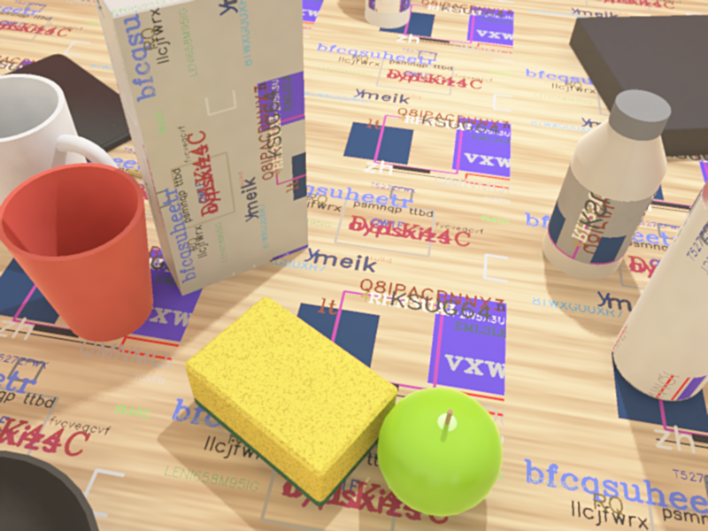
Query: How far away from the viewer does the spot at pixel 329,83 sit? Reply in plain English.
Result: About 0.583 m.
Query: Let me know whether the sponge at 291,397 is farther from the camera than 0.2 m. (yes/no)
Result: yes
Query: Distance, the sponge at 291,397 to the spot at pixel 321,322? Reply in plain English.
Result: Around 0.086 m, point to point.
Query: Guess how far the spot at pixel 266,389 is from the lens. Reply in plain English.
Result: 0.334 m.
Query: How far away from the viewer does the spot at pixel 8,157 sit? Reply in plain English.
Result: It's 0.383 m away.
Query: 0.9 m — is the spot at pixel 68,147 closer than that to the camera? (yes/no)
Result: yes
